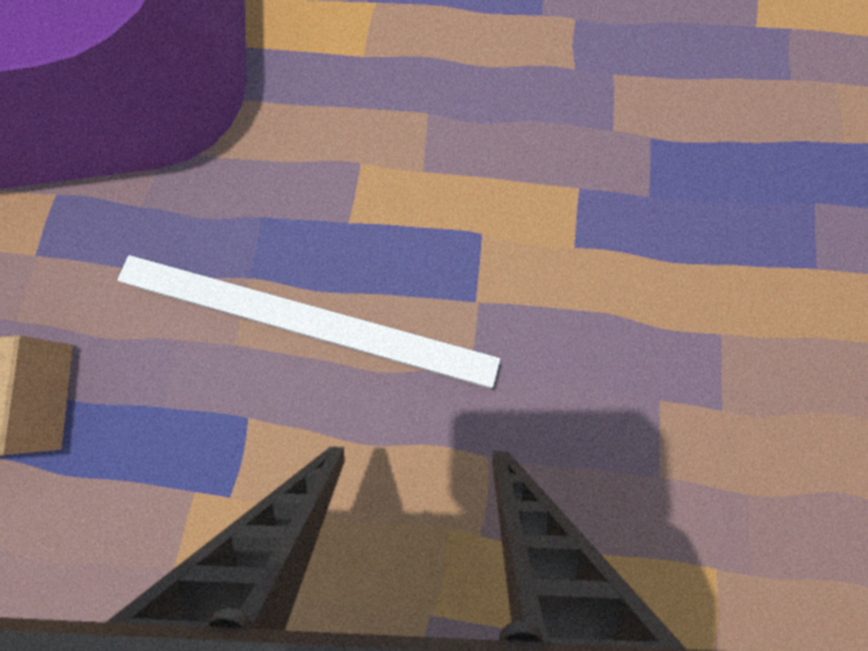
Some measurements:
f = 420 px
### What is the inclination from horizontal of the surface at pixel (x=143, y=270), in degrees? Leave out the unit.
0

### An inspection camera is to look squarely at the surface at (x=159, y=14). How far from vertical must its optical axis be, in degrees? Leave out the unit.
90

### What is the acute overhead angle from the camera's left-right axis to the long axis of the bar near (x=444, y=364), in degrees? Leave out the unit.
16

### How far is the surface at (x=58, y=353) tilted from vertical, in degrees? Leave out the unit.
0

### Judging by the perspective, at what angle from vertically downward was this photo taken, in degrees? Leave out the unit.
12

